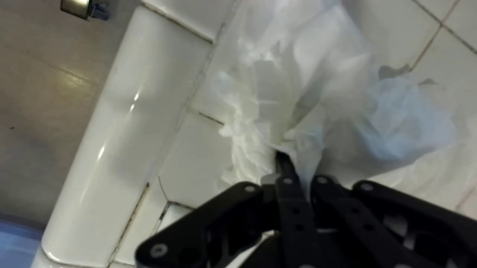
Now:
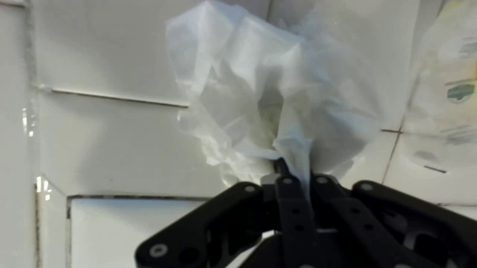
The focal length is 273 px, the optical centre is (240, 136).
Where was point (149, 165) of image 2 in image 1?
hidden
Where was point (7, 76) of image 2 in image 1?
[173, 91]
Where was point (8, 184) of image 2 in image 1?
[128, 177]
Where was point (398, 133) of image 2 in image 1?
hidden
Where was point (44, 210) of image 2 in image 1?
[144, 206]
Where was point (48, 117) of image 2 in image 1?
[187, 132]
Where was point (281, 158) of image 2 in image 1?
moved
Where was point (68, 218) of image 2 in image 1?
[160, 219]
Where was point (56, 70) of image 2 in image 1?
[212, 98]
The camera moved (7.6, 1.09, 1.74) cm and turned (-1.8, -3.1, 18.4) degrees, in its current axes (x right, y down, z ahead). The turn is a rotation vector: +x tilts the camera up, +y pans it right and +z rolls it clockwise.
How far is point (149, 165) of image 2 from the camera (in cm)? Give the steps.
Match in image 1: hidden, so can't triangulate
Depth ≈ 15.9 cm
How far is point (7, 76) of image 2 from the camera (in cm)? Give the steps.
Match in image 1: (173, 91)
Lens distortion: small
With the camera's turn undone = (173, 91) rotated by (1.8, 3.1, -18.4) degrees = (176, 104)
Parallax in x = 176 - 7 = 169 px
Pixels from centre = 176 - 240 = -64 px
Depth = (focal length * move right - pixels from centre * move ahead) / parallax = (273 * 7.6 - (-64) * 1.74) / 169 = (2074.8 - (-111.36)) / 169 = 2186.16 / 169 = 12.9 cm
